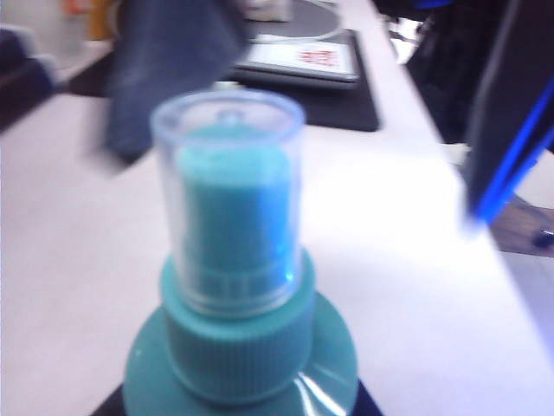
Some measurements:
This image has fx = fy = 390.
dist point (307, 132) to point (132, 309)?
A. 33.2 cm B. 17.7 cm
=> B. 17.7 cm
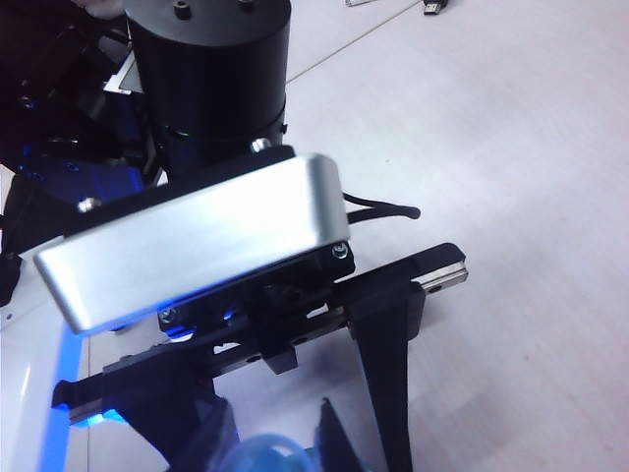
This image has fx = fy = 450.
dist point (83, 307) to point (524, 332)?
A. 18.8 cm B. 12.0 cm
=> A. 18.8 cm
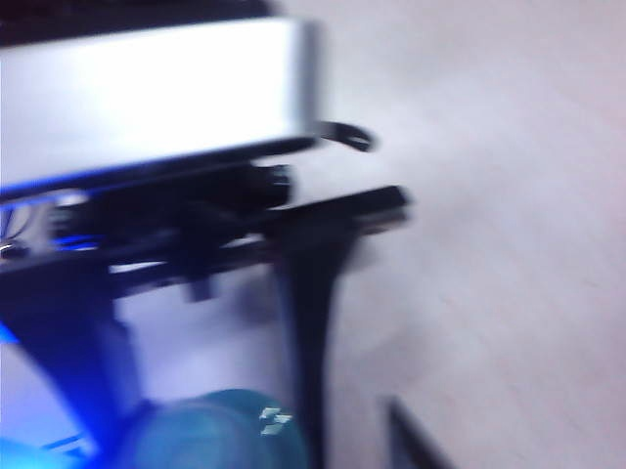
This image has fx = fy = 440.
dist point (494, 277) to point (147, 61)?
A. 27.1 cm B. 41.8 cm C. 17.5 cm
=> C. 17.5 cm
